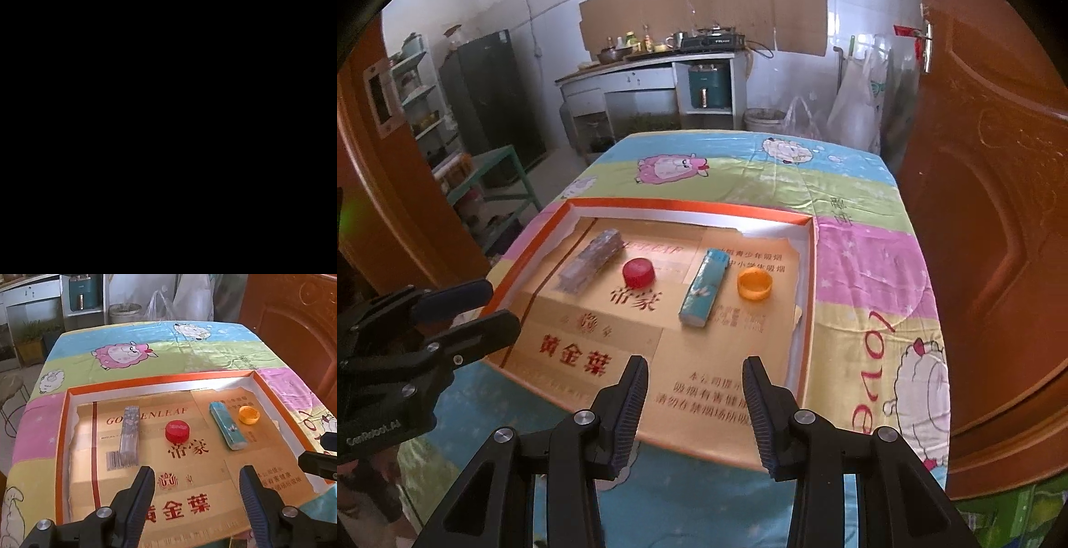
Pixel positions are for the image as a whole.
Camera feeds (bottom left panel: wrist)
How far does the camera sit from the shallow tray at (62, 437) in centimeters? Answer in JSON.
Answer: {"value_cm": 23.1}
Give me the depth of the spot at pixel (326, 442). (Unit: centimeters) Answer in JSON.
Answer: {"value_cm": 16.3}
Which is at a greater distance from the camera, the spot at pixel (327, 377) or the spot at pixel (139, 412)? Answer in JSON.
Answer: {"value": "spot at pixel (327, 377)"}
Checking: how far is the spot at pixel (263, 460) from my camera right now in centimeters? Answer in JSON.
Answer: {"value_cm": 24.4}
